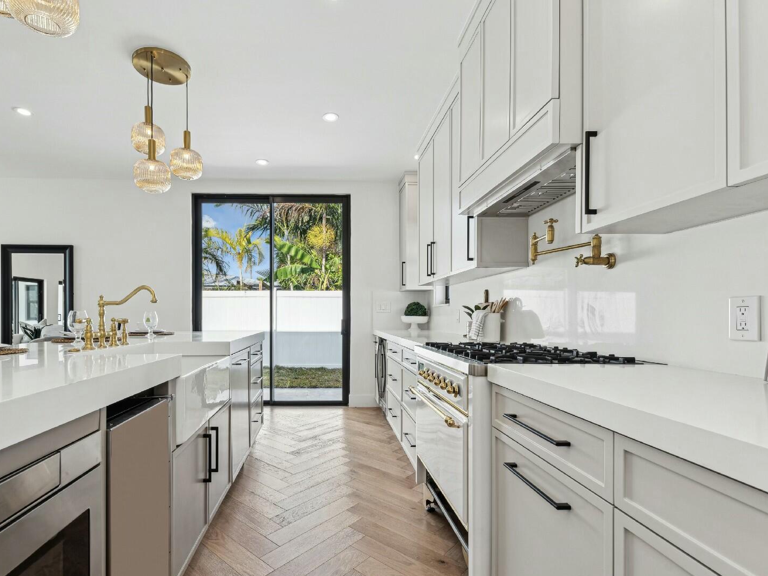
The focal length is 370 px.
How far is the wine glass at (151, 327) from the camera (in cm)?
267.7
